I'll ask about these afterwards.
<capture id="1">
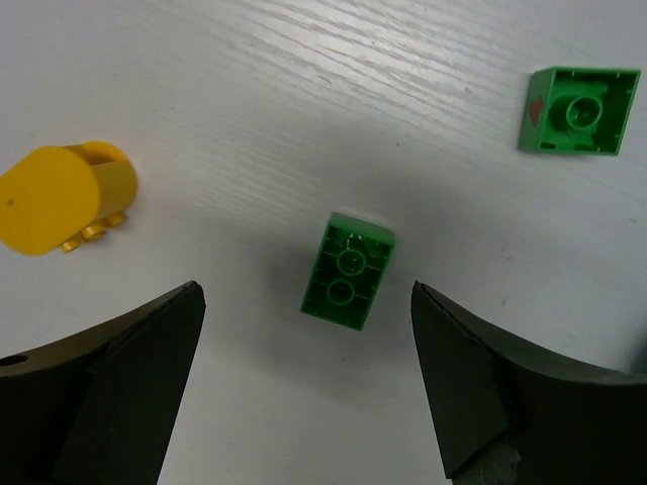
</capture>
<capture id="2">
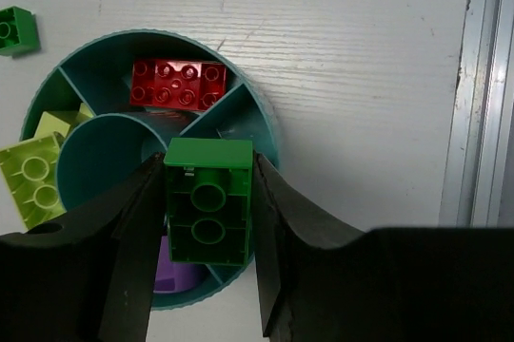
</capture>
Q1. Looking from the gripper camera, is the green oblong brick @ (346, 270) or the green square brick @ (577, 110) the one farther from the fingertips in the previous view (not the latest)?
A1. The green square brick

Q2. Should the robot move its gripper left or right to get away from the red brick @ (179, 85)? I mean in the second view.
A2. Right

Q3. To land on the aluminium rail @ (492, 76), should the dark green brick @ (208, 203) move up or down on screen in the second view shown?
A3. Up

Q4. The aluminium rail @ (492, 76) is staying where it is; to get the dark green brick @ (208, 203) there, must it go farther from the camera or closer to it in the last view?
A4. Farther

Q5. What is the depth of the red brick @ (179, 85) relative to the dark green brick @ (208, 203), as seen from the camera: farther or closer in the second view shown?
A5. Farther

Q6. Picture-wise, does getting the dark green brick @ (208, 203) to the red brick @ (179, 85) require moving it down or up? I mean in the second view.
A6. Up

